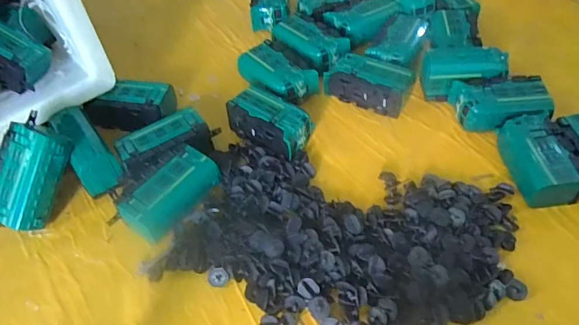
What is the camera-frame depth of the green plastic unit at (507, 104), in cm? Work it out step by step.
Opposite edges: (448, 102), (551, 96)
Real size across the view: about 11.3 cm
Size in pixels = sqrt((551 - 448)^2 + (102 - 96)^2) = 103 px
Focal length: about 460 px
Distance from the camera = focal length * real size / size in pixels = 460 * 11.3 / 103 = 50.5 cm
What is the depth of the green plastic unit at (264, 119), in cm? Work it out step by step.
Opposite edges: (227, 102), (308, 140)
Real size across the view: about 9.9 cm
Size in pixels = sqrt((308 - 227)^2 + (140 - 102)^2) = 89 px
Distance from the camera = focal length * real size / size in pixels = 460 * 9.9 / 89 = 51.2 cm
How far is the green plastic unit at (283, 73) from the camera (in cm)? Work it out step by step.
Opposite edges: (241, 53), (313, 94)
Real size across the view: about 10.2 cm
Size in pixels = sqrt((313 - 241)^2 + (94 - 53)^2) = 83 px
Distance from the camera = focal length * real size / size in pixels = 460 * 10.2 / 83 = 56.5 cm
